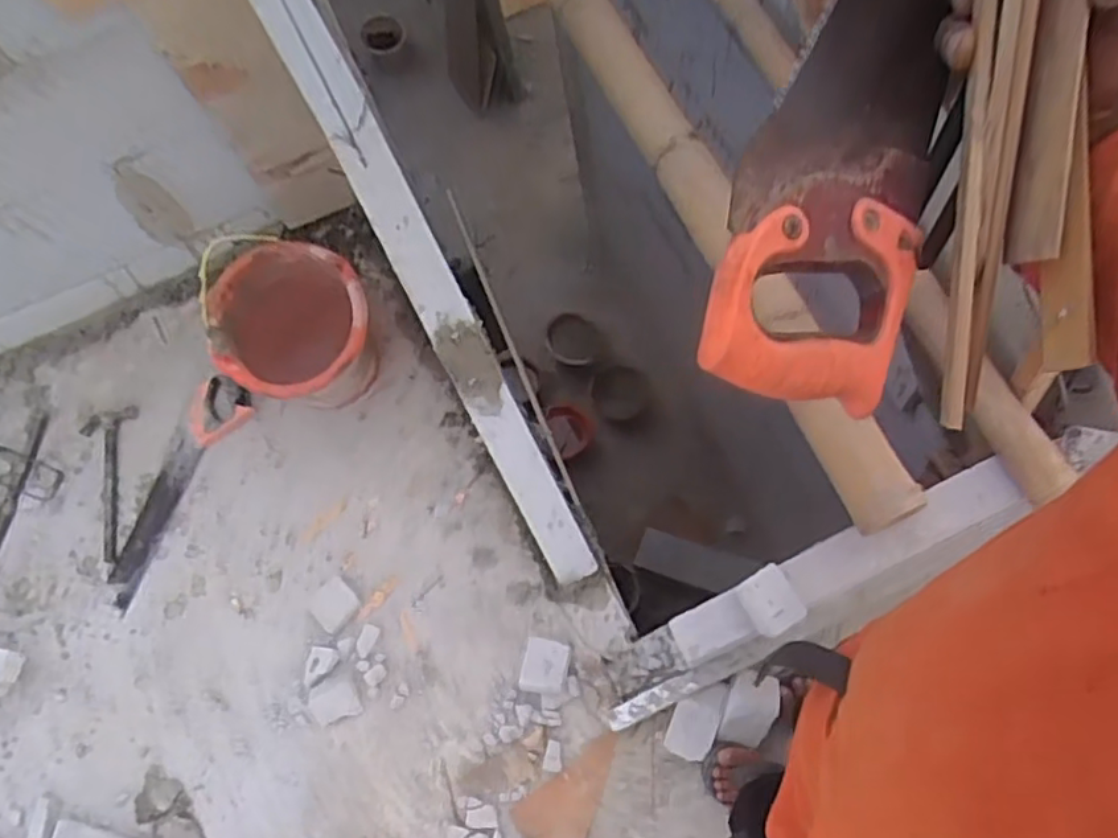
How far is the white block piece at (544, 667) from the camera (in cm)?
132.1
